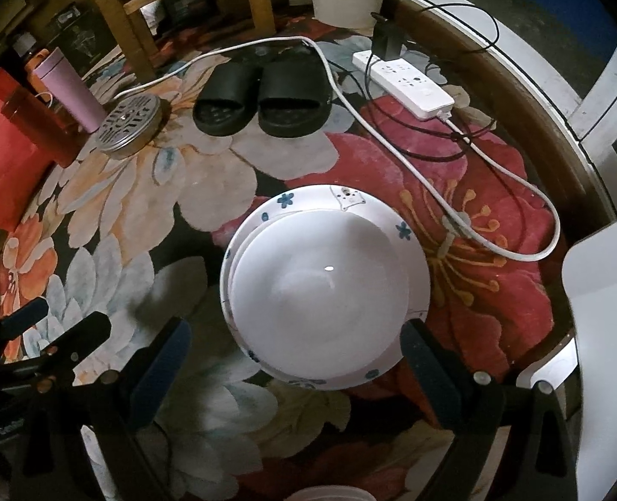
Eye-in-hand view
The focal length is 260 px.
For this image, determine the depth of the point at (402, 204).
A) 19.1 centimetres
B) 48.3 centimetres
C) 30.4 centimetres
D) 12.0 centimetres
C
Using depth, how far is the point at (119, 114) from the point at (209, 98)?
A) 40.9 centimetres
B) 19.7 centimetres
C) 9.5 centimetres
B
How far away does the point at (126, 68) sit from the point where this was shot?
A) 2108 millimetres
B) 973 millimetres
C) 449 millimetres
C
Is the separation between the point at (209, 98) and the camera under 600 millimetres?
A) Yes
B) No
A
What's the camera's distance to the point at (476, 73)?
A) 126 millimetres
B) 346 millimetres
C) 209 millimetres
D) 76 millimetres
B
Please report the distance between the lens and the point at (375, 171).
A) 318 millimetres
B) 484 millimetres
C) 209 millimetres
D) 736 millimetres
A
